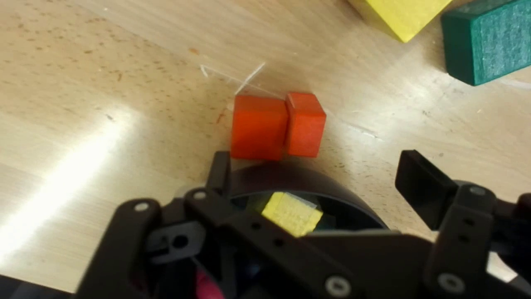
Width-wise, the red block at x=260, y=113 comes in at 3 cm.
